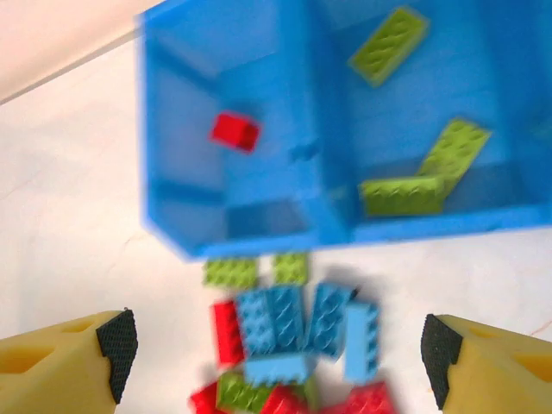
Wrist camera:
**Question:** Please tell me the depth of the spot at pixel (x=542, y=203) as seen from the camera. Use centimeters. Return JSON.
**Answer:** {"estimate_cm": 22.0}

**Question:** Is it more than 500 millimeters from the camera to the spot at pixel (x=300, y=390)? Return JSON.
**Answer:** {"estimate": false}

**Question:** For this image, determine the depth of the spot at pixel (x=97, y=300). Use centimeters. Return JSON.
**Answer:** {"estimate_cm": 46.8}

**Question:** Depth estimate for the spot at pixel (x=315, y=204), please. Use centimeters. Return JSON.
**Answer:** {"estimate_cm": 23.5}

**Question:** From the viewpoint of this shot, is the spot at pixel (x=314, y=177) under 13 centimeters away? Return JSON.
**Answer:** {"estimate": false}

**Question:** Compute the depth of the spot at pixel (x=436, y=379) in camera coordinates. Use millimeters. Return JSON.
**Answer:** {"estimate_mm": 86}

